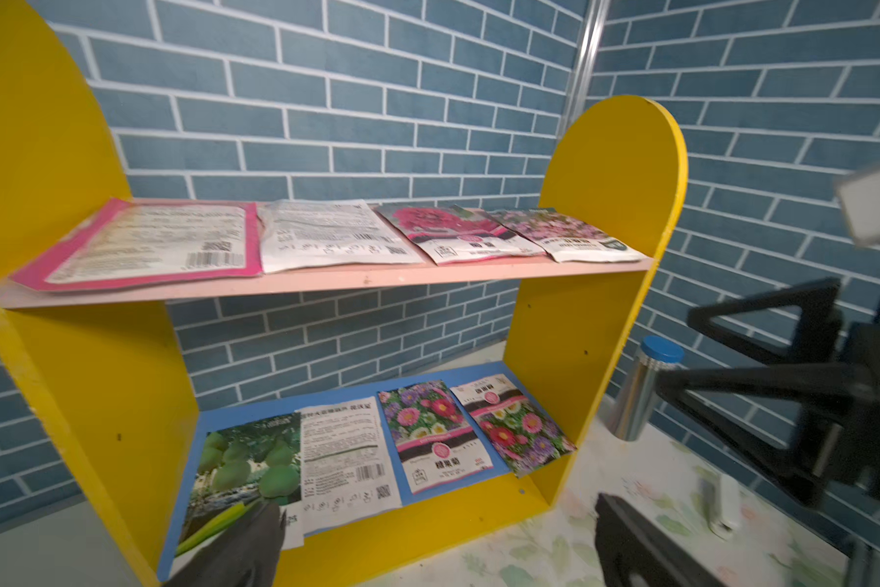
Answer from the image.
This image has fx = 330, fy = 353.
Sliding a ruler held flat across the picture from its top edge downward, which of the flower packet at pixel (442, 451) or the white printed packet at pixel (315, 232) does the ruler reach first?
the white printed packet
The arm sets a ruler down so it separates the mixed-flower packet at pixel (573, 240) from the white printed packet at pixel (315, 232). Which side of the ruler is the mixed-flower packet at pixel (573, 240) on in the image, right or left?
right
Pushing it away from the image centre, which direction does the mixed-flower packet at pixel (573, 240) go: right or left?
right
